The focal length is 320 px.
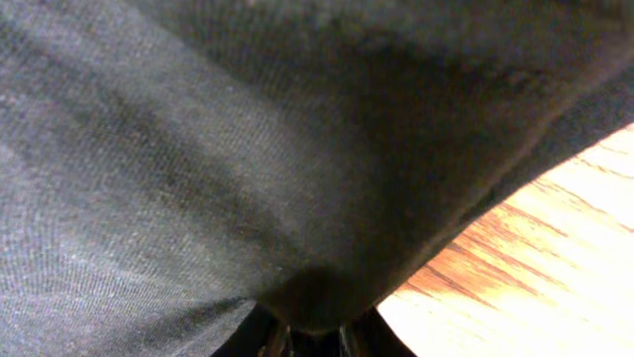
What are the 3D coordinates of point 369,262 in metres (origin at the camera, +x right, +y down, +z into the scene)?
(0.014, 0.022, 0.082)

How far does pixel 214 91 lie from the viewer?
0.068m

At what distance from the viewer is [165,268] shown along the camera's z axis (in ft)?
0.274

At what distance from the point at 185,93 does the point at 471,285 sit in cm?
8.7

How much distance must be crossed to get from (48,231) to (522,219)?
11.6 centimetres

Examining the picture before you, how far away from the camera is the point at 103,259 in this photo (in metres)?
0.081

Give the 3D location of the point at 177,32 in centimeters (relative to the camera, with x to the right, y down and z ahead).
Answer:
(-2.7, -2.9, 6.3)

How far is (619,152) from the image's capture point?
0.223 feet

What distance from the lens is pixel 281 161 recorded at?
0.243 feet

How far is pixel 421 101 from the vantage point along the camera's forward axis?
67 mm

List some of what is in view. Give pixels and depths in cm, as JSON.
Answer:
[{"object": "black cloth", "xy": [248, 149], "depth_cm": 7.3}]

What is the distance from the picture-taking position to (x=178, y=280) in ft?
0.281

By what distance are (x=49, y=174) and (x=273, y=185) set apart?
0.051 m

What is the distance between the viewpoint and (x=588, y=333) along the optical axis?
8.5 cm

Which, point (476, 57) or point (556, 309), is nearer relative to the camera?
point (476, 57)

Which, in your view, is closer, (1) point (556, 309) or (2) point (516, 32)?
(2) point (516, 32)

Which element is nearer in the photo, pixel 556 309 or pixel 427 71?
pixel 427 71

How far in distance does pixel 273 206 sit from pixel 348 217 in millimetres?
18
